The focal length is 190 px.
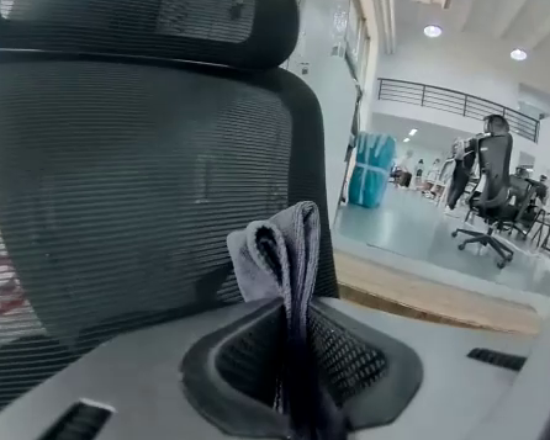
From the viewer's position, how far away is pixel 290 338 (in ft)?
0.33

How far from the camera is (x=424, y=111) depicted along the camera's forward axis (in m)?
4.44

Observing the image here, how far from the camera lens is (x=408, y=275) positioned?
1048mm

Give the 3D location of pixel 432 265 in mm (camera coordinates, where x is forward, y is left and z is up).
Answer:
(959, -999, -313)

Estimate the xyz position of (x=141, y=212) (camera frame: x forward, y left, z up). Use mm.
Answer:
(142, 112, 5)

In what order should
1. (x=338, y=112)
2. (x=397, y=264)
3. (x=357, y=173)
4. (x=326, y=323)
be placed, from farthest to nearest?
1. (x=357, y=173)
2. (x=397, y=264)
3. (x=338, y=112)
4. (x=326, y=323)

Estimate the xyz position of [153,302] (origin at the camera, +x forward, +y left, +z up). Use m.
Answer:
(0.139, 0.102, -0.069)

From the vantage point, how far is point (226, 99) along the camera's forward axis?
18.3 centimetres

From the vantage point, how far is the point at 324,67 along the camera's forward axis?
0.66 meters

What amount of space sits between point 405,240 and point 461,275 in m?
0.53

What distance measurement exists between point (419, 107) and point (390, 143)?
5082 millimetres

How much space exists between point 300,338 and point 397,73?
7591 millimetres

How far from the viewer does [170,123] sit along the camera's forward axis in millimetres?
154

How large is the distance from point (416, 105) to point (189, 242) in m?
7.41

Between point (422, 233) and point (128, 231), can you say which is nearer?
point (128, 231)

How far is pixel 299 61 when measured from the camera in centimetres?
51.5

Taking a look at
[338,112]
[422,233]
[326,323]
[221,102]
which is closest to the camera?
[326,323]

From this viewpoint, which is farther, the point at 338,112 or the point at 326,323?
the point at 338,112

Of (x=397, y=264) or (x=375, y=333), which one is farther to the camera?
(x=397, y=264)

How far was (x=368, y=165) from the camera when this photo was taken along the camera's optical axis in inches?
79.84

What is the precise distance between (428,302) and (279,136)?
1.16 m

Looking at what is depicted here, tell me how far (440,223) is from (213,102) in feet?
8.91

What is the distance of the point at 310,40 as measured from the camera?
515mm
